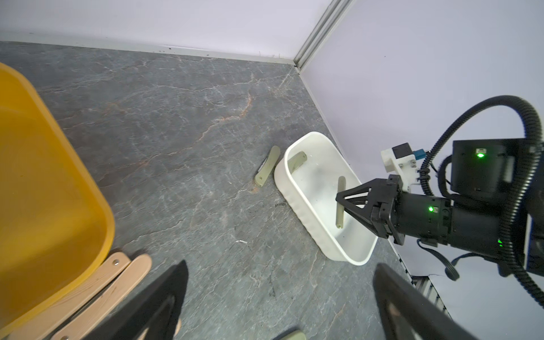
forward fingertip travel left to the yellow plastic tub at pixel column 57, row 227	10.0 cm.
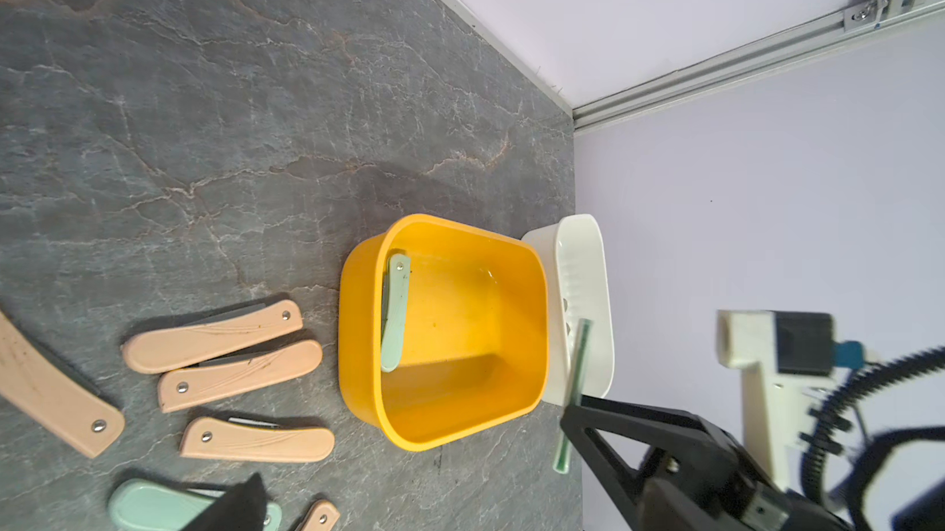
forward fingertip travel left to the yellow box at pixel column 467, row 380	26.4 cm.
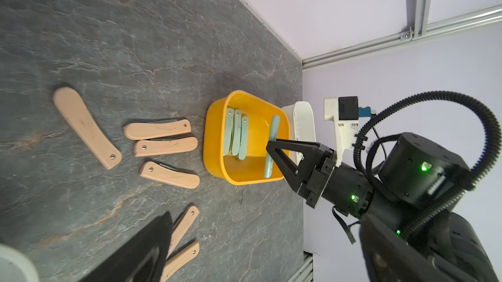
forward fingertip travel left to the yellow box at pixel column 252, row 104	33.7 cm.
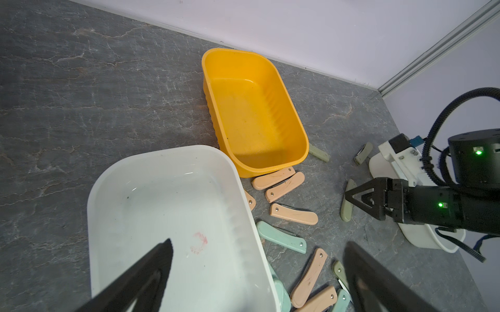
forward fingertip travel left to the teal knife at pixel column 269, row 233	14.3 cm.
